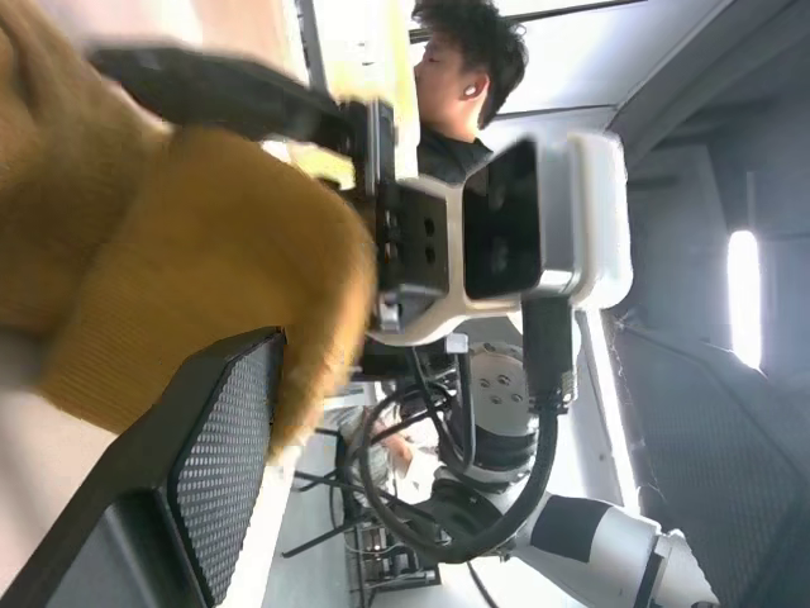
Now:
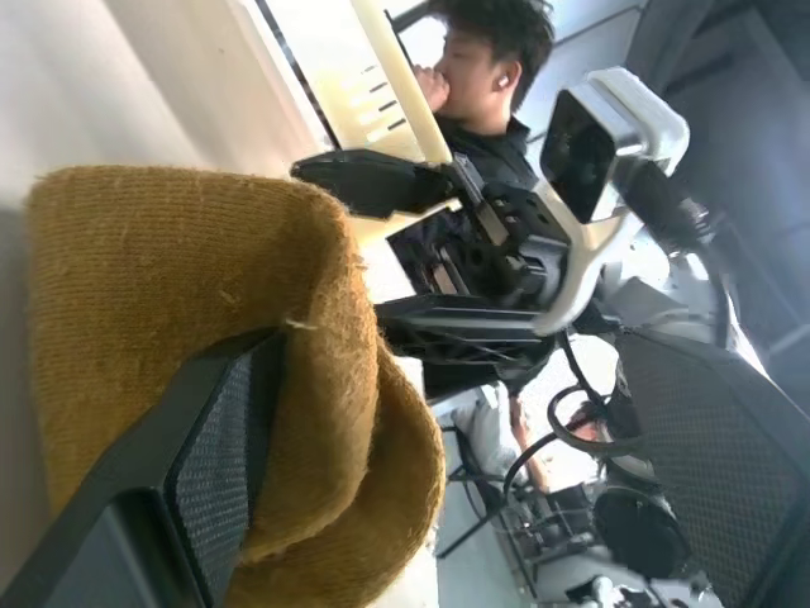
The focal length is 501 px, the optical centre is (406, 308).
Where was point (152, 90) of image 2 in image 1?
out of view
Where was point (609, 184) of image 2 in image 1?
moved
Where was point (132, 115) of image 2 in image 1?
out of view
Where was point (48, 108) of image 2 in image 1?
out of view
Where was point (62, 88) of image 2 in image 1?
out of view
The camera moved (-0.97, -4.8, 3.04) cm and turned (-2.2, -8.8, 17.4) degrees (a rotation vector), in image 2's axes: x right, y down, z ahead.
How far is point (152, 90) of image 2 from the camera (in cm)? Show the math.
Match in image 1: out of view, so can't triangulate
Depth: about 21.2 cm
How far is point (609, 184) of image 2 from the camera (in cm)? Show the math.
Match in image 1: it moved, so can't triangulate
Depth: about 16.1 cm
